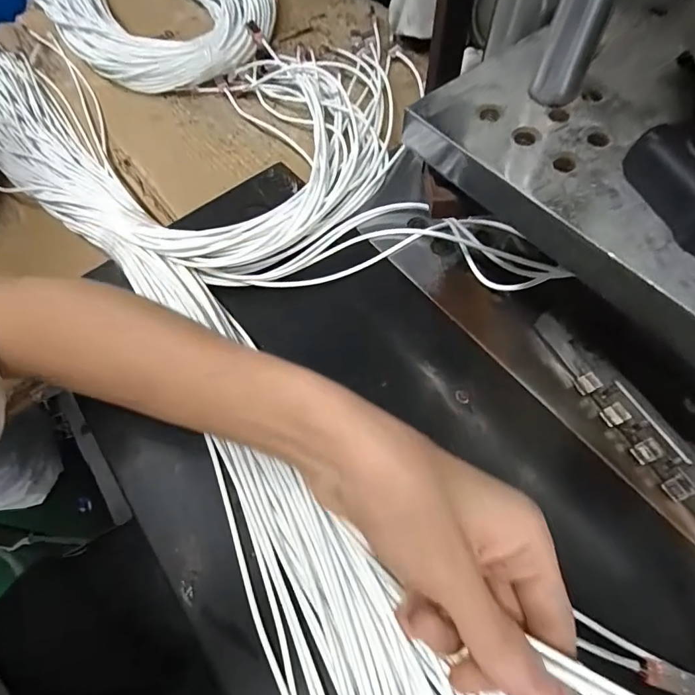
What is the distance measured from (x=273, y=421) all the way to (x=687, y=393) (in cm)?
26.7

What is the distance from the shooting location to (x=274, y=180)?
423 mm

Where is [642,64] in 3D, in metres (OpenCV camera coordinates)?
(0.159, -0.153, 0.276)

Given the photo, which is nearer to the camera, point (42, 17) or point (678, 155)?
point (678, 155)

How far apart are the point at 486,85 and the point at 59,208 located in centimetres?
36.9

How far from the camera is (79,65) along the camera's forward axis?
588mm

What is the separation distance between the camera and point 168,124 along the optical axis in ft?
1.748

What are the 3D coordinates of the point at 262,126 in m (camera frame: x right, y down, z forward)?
(-0.095, -0.235, 0.493)

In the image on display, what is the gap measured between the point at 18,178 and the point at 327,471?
48.4 centimetres

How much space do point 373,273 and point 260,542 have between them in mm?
213

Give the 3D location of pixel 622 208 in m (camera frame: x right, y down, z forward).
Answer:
(0.124, -0.063, 0.226)

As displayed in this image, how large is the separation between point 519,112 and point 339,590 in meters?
0.282

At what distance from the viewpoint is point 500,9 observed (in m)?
0.318

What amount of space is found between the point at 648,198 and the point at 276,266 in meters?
0.240

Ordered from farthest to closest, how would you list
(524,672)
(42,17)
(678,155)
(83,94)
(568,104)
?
(42,17) > (83,94) > (568,104) > (678,155) > (524,672)

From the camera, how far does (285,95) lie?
0.533 m

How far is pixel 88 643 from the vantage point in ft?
1.429

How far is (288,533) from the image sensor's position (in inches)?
10.41

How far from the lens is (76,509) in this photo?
1125 millimetres

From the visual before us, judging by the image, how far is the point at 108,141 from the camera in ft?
1.680

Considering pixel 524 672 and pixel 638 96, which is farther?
pixel 638 96

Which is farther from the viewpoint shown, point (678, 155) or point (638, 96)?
point (638, 96)

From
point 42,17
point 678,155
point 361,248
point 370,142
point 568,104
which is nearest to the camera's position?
point 678,155
